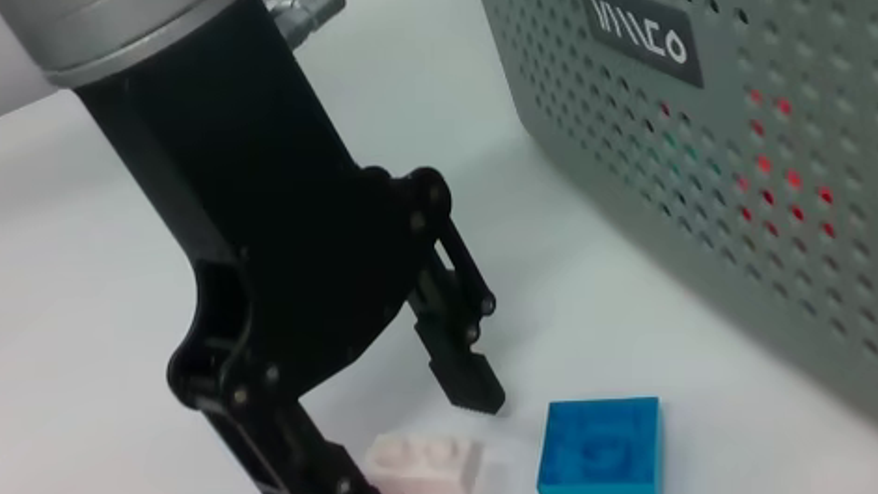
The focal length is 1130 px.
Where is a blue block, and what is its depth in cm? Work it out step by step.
Position in the image: (604, 446)
Edge pixels: (543, 453), (662, 453)
Size in the image = 662 - 543 = 119 px
Physical size ≈ 3.2 cm
Distance = focal length · physical size / size in the image = 1130 · 3.2 / 119 = 30.4 cm
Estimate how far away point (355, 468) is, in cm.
29.1
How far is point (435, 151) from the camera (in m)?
0.48
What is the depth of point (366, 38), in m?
0.59
